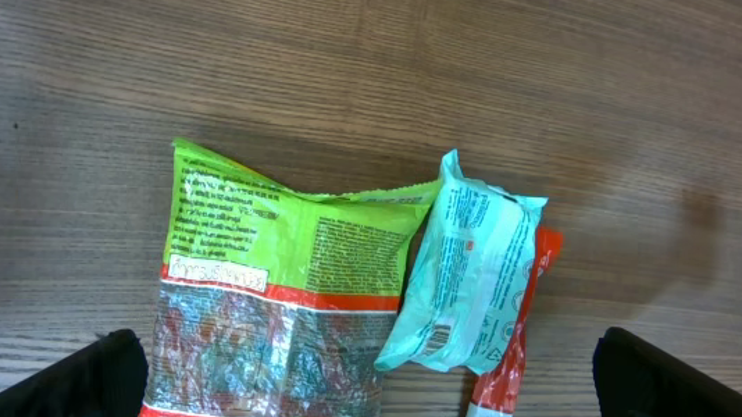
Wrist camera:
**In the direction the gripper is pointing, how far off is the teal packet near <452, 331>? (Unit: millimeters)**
119 millimeters

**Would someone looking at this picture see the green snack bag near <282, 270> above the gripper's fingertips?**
yes

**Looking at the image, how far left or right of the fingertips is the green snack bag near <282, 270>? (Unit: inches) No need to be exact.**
2 inches left

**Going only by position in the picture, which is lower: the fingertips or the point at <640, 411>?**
the point at <640, 411>

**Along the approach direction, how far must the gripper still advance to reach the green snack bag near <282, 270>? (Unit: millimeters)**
119 millimeters

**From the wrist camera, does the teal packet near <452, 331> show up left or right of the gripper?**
right

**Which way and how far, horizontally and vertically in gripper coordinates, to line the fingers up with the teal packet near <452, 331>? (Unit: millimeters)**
44 millimeters right and 105 millimeters down

